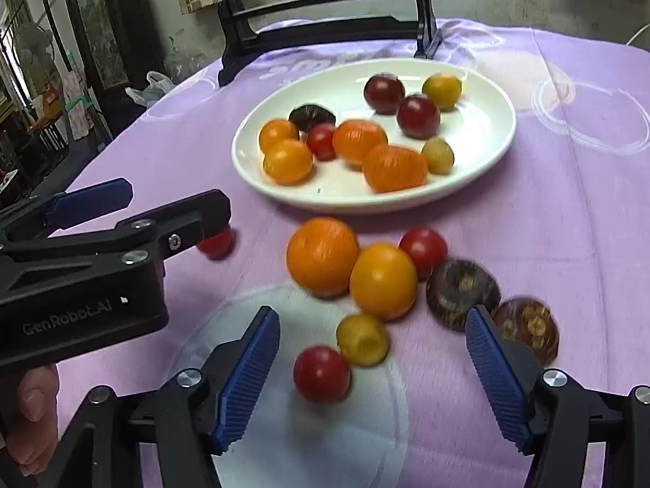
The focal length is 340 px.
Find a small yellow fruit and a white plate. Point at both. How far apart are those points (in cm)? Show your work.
Small yellow fruit: at (361, 334), depth ≈ 16.2 cm
White plate: at (480, 129), depth ≈ 28.8 cm
Difference across the image ≈ 17.5 cm
Depth difference = 28.8 - 16.2 = 12.6 cm
Straight-line distance = √(difference across the image² + depth difference²) = √(17.5² + 12.6²) = 21.6 cm
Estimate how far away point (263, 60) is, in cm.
55.0
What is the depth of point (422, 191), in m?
0.203
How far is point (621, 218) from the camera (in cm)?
20.4
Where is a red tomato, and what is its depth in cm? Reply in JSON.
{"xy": [321, 372], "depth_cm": 15.0}
